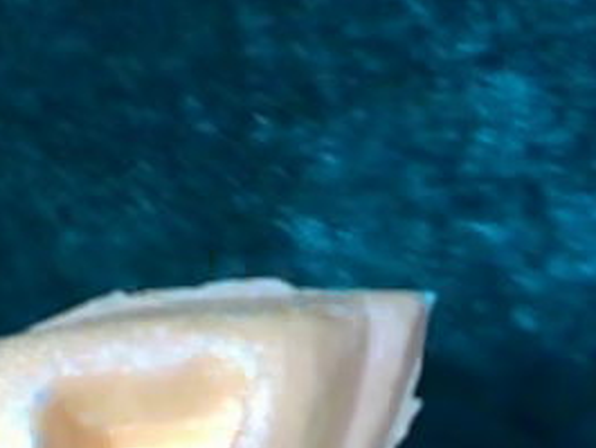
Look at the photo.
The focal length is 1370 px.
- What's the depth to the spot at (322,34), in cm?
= 21.8
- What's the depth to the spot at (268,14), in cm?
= 21.7
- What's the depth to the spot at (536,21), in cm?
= 22.3
